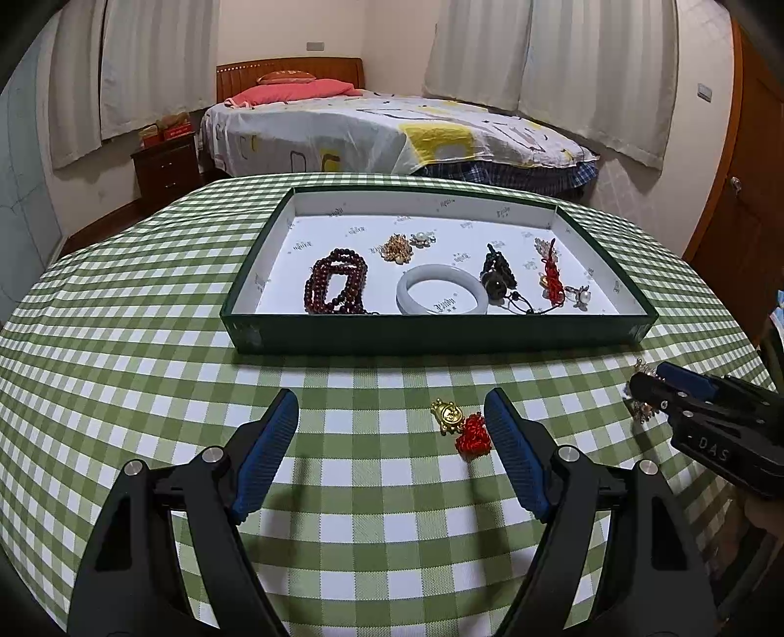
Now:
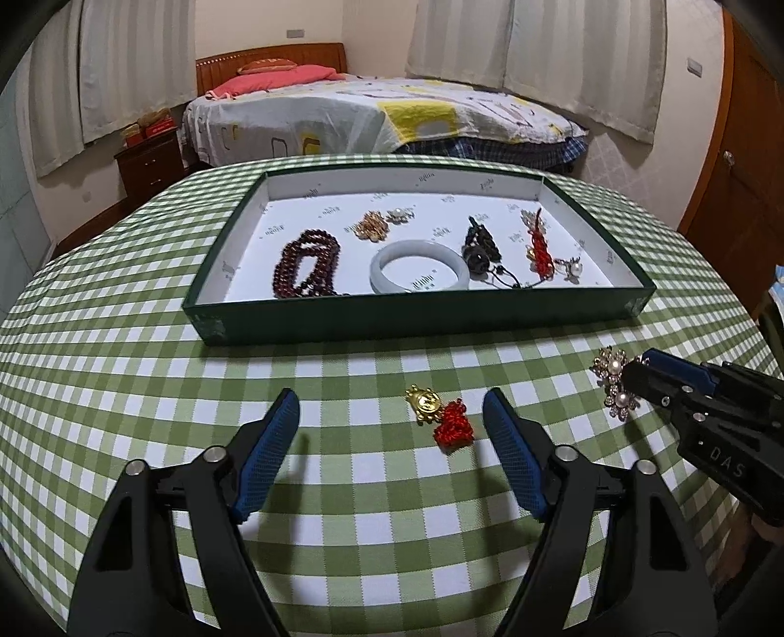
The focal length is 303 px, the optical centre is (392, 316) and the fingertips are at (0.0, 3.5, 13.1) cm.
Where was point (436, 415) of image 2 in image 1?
[458, 426]
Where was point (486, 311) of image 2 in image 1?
[503, 334]
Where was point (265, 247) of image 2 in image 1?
[293, 262]
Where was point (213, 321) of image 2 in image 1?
[251, 330]
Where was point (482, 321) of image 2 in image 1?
[499, 343]
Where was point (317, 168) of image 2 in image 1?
[342, 187]
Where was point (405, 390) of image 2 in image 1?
[430, 403]
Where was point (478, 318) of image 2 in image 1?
[496, 341]
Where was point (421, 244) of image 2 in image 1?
[444, 268]
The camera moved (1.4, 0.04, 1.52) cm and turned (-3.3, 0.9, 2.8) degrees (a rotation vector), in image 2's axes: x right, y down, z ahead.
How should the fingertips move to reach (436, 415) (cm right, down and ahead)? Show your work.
In image 1: (458, 426)
Lens distortion: too large to triangulate
Depth ≈ 14.1 cm
Right of the camera ≈ 2.2 cm
Down from the camera ≈ 4.8 cm
Offset = (right, down, depth) − fingertips = (2.2, 4.8, 14.1) − (0.0, 3.5, 13.1) = (2.2, 1.3, 1.0) cm
Would closing now pinch that exact spot? maybe
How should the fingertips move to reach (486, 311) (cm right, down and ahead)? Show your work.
In image 1: (503, 334)
Lens distortion: too large to triangulate
Depth ≈ 16.6 cm
Right of the camera ≈ 5.4 cm
Down from the camera ≈ -0.3 cm
Offset = (right, down, depth) − fingertips = (5.4, -0.3, 16.6) − (0.0, 3.5, 13.1) = (5.4, -3.8, 3.5) cm
Would closing now pinch that exact spot? no
